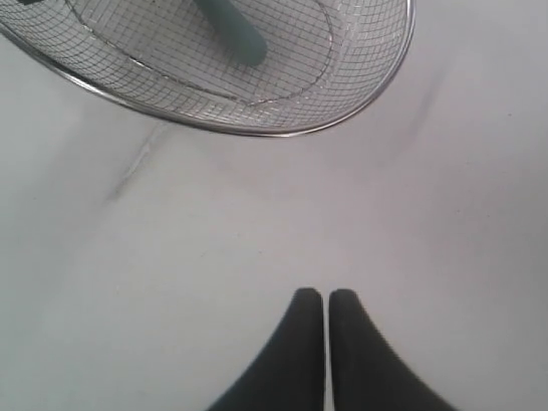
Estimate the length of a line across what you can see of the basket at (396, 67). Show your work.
True span ≈ 22.4 cm
Opposite edges: (32, 56), (404, 56)
Span in pixels = 404 - 32 = 372 px
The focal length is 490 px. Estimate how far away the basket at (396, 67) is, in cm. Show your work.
Depth = focal length * true span / span in pixels = 490 * 22.4 / 372 = 29.5 cm
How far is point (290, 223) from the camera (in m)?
0.357
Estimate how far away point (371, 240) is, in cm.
36.2
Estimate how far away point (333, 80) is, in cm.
37.7
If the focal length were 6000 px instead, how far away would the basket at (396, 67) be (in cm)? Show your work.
Depth = focal length * true span / span in pixels = 6000 * 22.4 / 372 = 361.3 cm
